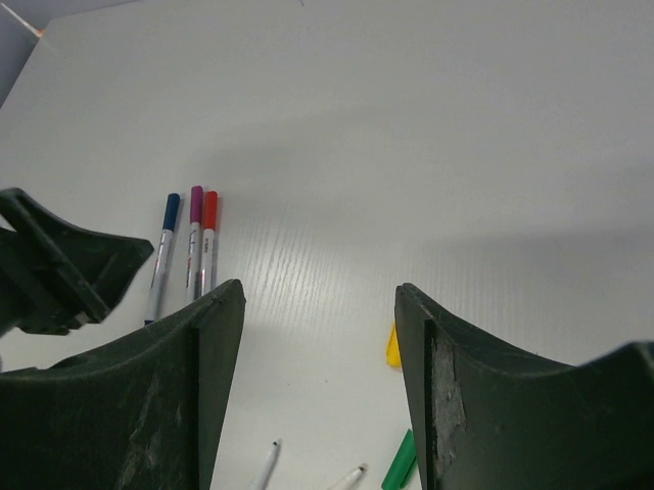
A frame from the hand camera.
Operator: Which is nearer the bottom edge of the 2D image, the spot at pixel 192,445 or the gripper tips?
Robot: The spot at pixel 192,445.
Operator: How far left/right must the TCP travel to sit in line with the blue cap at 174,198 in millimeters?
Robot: Left 165 mm.
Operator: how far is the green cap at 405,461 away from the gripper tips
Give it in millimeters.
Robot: 178 mm.
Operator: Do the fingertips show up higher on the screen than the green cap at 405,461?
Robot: Yes.
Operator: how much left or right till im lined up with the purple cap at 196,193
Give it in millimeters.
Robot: Left 138 mm.
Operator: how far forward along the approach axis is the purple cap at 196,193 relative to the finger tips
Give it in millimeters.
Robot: 214 mm.
